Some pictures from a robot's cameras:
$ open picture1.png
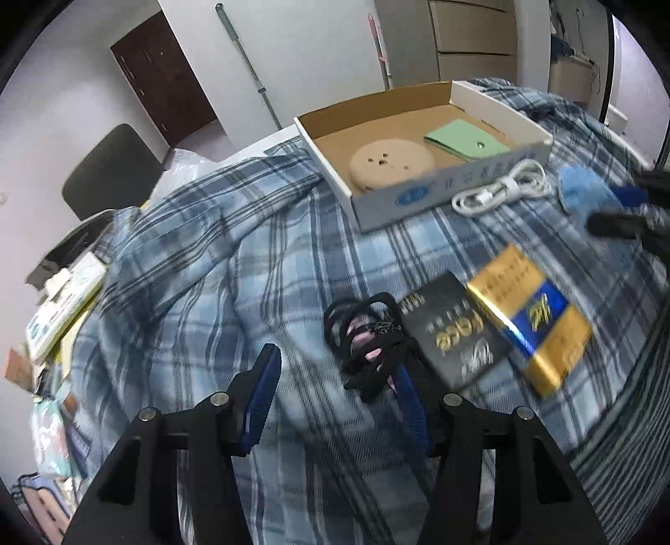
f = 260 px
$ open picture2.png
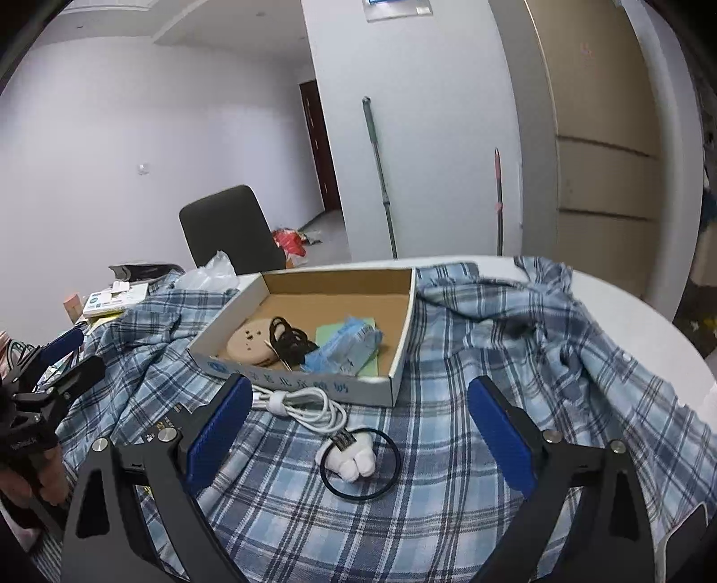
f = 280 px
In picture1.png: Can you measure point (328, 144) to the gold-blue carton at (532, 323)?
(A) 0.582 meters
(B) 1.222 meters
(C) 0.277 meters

C

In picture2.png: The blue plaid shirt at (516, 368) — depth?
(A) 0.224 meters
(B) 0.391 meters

A

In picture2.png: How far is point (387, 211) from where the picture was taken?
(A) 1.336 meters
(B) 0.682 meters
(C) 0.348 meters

A

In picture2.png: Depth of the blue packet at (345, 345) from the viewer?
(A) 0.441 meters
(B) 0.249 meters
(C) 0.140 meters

B

